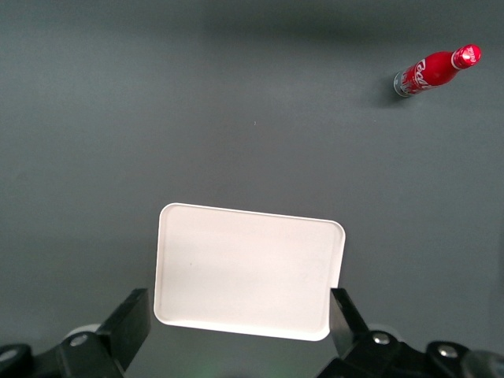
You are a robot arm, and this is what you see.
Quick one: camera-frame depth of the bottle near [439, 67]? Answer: About 44.0cm.
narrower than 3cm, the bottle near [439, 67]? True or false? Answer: False
